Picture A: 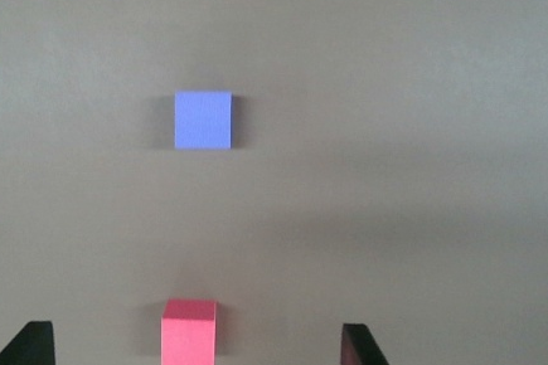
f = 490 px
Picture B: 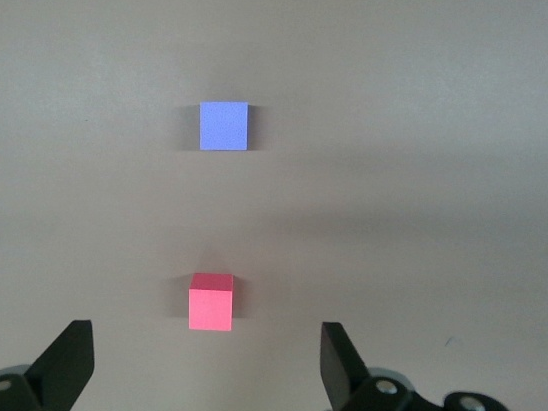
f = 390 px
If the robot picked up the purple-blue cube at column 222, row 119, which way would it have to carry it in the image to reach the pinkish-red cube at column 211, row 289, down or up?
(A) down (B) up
A

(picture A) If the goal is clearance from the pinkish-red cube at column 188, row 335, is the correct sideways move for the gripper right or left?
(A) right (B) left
A

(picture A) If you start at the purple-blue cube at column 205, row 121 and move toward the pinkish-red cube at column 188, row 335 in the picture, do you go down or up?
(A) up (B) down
B

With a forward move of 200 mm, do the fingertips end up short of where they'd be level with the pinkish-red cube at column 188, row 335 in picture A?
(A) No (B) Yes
B

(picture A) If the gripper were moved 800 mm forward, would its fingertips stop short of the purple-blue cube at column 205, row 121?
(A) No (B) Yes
A

